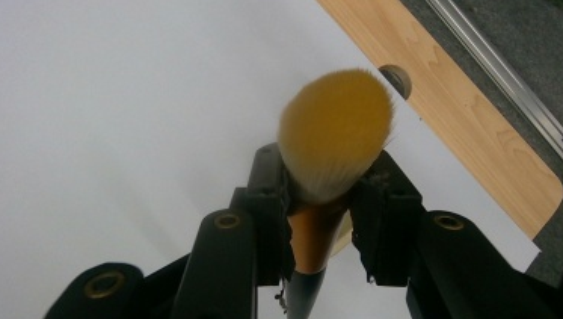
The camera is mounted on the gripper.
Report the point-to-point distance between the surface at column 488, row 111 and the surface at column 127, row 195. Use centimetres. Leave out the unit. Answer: 42.4
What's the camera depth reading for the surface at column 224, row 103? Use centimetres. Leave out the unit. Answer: 33.6
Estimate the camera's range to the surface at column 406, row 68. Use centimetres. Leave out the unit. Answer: 39.2
